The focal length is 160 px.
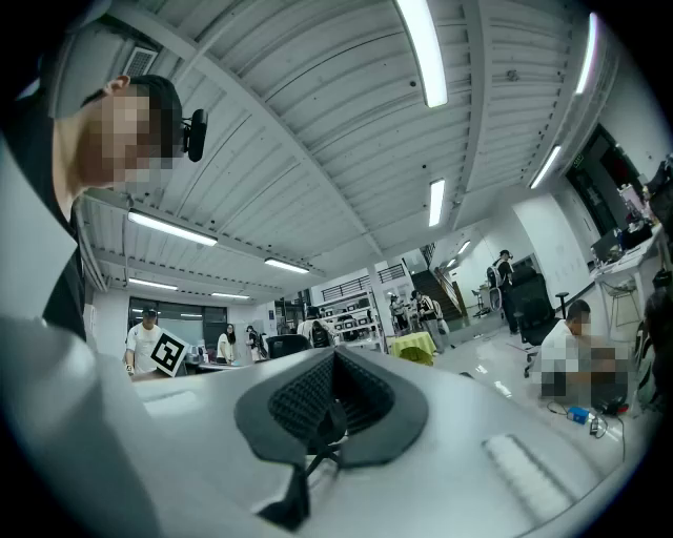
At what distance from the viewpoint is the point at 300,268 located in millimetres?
3467

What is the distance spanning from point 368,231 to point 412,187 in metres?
1.104

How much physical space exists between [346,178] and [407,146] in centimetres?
86.4

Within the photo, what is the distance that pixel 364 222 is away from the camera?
2948 mm

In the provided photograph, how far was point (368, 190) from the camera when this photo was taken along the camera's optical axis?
217.9 cm

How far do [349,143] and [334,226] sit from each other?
5.106 ft

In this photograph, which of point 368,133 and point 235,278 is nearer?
point 368,133

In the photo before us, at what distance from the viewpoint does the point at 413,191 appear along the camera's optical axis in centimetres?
233.1

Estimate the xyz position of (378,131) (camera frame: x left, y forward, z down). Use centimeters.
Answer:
(-45.4, 134.4, -146.1)

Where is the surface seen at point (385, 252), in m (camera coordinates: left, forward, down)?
(-1.401, 4.303, -0.454)

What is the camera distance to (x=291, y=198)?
6.653 ft

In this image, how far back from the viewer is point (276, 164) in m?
1.508

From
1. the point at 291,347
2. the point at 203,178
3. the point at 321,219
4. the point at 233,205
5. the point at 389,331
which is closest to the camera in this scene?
the point at 291,347

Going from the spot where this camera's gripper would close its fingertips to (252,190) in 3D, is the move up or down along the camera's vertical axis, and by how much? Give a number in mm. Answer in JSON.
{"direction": "up", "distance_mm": 1041}

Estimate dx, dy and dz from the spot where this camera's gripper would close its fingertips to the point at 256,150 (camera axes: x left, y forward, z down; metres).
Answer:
(0.799, 1.183, -1.257)

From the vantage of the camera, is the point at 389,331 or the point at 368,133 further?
the point at 389,331

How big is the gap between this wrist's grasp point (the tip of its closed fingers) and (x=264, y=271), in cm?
428.6

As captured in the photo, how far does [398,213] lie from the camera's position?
9.417 ft

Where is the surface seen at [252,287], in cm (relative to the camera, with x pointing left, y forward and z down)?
(253.5, 453.0, 57.0)

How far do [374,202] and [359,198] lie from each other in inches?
12.63

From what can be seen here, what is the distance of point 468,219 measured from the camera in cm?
330.9

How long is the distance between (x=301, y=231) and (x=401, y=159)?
1.984m

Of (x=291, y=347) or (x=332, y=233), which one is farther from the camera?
(x=332, y=233)

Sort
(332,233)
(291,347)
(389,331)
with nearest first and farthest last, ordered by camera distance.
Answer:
(291,347) < (332,233) < (389,331)

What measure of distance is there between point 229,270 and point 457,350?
17.718ft

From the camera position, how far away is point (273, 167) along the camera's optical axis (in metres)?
1.536

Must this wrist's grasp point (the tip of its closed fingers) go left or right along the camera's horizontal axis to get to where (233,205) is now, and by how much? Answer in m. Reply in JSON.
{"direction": "left", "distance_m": 1.375}
